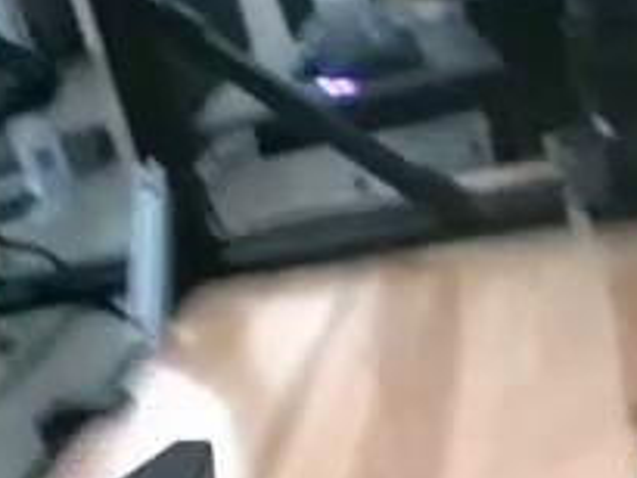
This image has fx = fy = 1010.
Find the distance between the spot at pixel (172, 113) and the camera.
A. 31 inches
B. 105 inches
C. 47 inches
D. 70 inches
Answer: A.
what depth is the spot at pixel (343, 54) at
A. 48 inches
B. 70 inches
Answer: A.
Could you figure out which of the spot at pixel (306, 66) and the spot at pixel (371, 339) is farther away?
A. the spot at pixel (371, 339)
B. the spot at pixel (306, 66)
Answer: B.
